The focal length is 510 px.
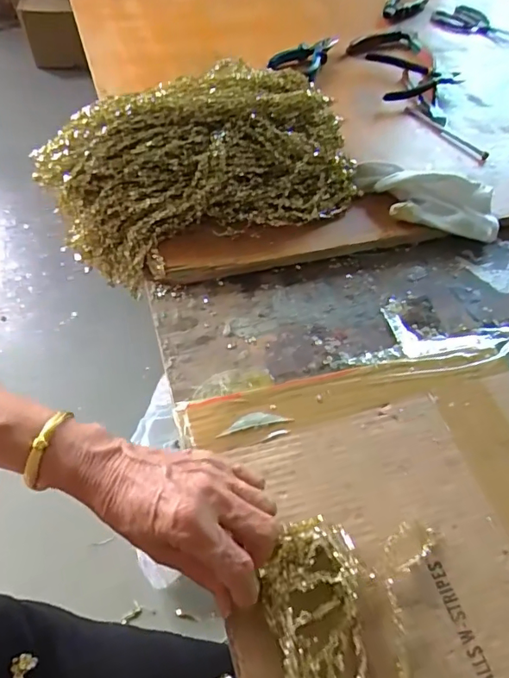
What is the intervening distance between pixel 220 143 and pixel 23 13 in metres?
1.67

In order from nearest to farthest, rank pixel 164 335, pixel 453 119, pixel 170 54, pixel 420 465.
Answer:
pixel 420 465 < pixel 164 335 < pixel 453 119 < pixel 170 54

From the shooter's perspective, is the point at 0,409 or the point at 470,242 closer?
the point at 0,409

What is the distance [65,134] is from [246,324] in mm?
260

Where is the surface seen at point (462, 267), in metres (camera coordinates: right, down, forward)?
(0.222, -0.076, 0.543)

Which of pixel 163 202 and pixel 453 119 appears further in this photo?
pixel 453 119

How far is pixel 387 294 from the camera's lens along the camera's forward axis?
0.51 m

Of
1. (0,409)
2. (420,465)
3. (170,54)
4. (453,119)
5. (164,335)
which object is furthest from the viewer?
(170,54)

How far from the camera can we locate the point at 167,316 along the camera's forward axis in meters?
0.47

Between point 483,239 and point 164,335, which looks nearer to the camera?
point 164,335

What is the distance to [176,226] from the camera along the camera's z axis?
51.2cm

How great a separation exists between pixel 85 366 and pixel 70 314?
129mm

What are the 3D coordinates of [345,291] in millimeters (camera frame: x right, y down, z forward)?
(91, -47, 509)

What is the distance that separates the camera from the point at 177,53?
0.85 meters

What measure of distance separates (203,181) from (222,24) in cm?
48.0

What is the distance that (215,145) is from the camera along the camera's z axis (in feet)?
1.66

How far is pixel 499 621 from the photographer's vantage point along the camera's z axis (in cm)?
33.3

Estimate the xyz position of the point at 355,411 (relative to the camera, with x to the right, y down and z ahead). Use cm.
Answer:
(8.3, 5.9, 42.0)

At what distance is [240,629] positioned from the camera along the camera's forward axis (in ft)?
1.06

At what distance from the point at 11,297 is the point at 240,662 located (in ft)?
3.69

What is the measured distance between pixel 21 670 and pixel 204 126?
0.48 metres

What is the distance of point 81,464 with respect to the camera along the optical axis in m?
0.32

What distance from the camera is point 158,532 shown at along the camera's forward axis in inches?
11.55
